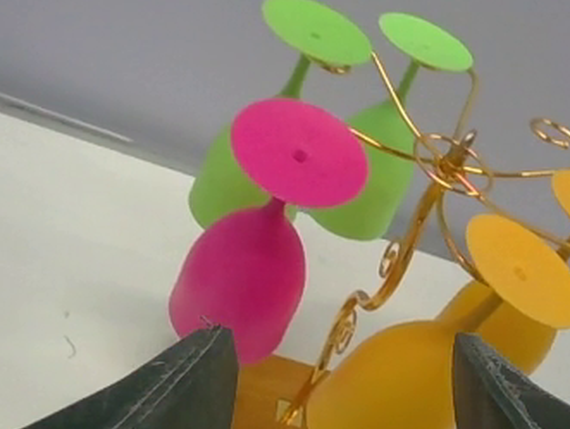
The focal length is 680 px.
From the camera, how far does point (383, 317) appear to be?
0.770 metres

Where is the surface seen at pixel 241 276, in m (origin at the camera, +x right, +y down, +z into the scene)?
(-0.025, 0.037, 0.401)

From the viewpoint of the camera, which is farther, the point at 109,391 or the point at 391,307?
the point at 391,307

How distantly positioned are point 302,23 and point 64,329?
354mm

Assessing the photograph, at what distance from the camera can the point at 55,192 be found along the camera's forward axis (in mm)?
738

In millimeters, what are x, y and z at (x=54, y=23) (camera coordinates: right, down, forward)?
(-242, -201, 763)

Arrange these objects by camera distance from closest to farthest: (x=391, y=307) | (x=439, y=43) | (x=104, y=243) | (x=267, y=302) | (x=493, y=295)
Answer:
(x=493, y=295) → (x=267, y=302) → (x=439, y=43) → (x=104, y=243) → (x=391, y=307)

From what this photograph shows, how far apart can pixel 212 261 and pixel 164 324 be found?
0.276m

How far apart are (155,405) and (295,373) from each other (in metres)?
0.564

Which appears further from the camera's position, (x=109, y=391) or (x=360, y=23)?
(x=360, y=23)

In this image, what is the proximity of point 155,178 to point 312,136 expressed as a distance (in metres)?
0.467

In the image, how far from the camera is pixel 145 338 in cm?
64.2

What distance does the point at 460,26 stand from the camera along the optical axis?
28.23 inches

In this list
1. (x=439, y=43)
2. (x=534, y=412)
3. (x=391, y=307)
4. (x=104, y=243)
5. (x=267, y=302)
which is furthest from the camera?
(x=391, y=307)

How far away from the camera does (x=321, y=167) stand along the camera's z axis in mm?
355

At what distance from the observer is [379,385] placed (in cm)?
37.7

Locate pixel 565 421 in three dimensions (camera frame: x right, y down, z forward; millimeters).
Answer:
(38, 28, 87)

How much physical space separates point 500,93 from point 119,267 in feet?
1.508

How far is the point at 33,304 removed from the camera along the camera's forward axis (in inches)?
24.74

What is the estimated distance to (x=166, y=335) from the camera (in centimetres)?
65.3

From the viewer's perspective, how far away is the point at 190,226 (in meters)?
0.773

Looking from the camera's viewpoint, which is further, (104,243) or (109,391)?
(104,243)

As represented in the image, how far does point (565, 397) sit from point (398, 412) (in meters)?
0.514
